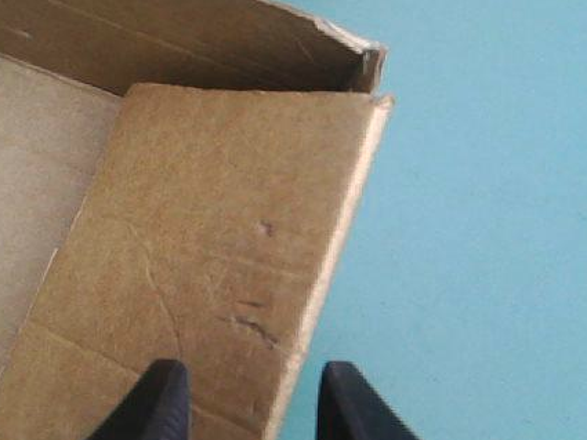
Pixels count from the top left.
Input: How much distance lies between the surface at [450, 204] and the point at [220, 228], point to point? In millimetres, please. A rough figure will do.
Output: Around 135 mm, point to point.
Input: Camera-wise, the point at [220, 228] or the surface at [502, 251], which is closer?
Output: The point at [220, 228] is in front.
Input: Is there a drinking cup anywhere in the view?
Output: No, there's no cup.
Input: How far away does the surface at [464, 90] sit from the point where this was shot? In millimetres, please. A rough figure will do.
Output: It's 271 mm away.
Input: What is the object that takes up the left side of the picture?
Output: It is an open brown cardboard box.
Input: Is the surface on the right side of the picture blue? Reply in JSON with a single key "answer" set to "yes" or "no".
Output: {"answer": "yes"}
